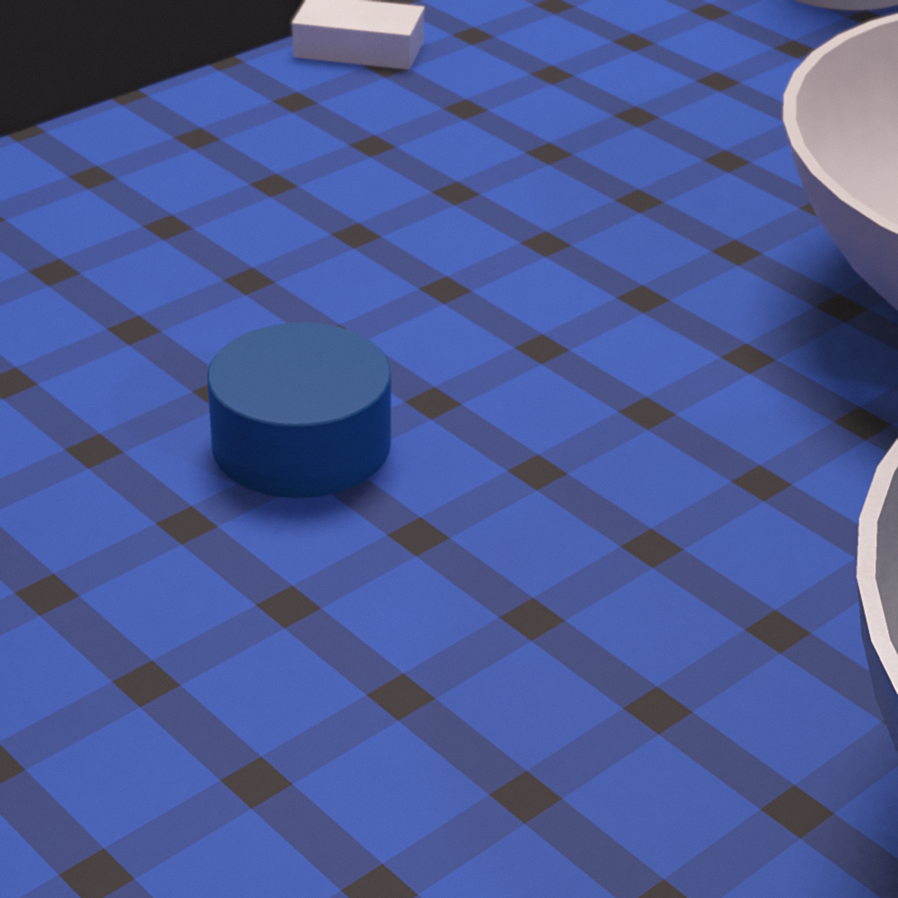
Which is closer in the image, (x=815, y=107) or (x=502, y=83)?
(x=815, y=107)

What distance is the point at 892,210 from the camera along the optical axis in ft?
1.771

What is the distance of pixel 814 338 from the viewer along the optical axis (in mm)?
511

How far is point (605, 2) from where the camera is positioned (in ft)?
2.197

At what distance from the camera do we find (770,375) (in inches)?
19.57

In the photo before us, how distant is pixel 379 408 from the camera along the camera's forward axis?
45.4 centimetres

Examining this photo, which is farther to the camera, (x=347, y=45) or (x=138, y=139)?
(x=347, y=45)

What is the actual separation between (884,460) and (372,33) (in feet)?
0.992

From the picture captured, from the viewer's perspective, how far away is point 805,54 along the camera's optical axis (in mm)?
641

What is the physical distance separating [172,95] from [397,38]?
7.0 cm

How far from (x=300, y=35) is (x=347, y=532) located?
234 mm

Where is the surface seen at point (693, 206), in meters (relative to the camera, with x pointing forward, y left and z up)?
(0.563, -0.067, 0.066)

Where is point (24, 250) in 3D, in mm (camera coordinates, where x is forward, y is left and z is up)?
(538, 111, 52)

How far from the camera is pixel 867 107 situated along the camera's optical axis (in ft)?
1.783

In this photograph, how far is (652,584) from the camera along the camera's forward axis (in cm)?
43.3

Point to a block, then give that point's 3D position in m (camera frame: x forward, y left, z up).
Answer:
(358, 32), at (0.624, 0.027, 0.126)

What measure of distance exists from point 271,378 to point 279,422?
1.7cm

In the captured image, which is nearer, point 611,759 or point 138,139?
point 611,759
